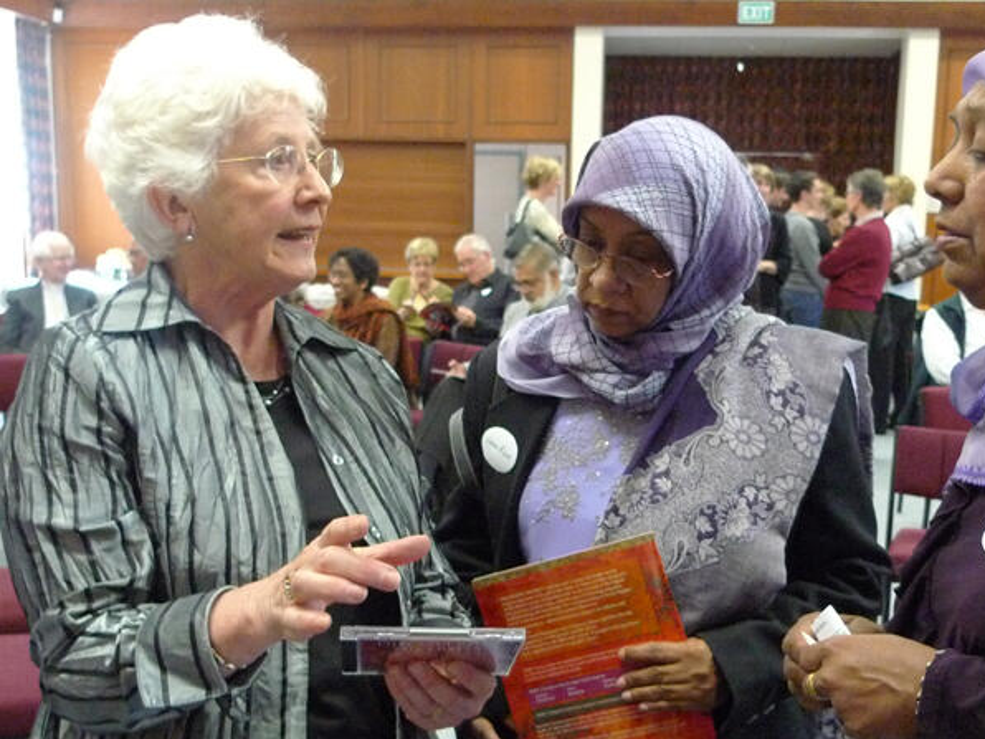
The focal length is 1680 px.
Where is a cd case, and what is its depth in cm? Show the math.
Pixel: (427, 647)
Edge pixels: (341, 648), (524, 642)
Size in the image = sqrt((524 - 341)^2 + (648 - 642)^2) = 183 px
True size ≈ 14.3 cm
Distance from the camera = focal length * true size / size in the image = 1680 * 14.3 / 183 = 131.3 cm
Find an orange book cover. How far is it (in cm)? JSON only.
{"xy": [585, 677], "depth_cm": 147.9}
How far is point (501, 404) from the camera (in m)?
1.628
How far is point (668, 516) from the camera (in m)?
1.506
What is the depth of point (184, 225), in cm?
142.1
